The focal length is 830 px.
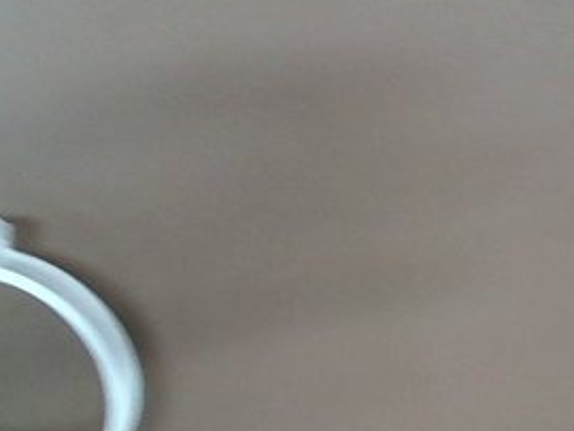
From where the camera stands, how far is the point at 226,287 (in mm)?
457

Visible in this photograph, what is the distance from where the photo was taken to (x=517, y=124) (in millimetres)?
404

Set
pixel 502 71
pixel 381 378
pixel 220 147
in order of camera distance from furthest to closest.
pixel 381 378, pixel 220 147, pixel 502 71

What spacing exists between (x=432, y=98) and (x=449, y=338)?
0.13 m

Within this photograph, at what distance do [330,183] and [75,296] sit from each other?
5.96 inches

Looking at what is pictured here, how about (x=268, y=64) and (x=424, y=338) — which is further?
(x=424, y=338)

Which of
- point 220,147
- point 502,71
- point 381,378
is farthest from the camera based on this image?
point 381,378

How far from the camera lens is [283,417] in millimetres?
479

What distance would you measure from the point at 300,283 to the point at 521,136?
0.463ft

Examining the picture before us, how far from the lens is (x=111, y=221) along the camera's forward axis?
454 mm

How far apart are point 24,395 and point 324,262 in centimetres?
19.9

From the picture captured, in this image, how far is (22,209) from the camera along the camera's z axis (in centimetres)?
45.9

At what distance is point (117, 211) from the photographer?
45.1 centimetres

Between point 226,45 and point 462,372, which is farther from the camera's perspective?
point 462,372

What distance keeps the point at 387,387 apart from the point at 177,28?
0.737ft

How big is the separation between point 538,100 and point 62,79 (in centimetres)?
23.9

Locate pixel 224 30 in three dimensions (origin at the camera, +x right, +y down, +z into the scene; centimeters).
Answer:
(-3.0, -9.0, 41.1)

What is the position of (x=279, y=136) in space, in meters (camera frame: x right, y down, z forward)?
(-0.003, -0.040, 0.425)

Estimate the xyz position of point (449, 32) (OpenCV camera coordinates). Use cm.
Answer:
(7.9, -8.8, 39.5)

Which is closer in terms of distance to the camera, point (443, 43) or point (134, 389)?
point (443, 43)

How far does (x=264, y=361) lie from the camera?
46.9 centimetres

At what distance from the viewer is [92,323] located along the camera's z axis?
0.46 metres

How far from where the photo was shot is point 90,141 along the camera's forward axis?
1.446 ft
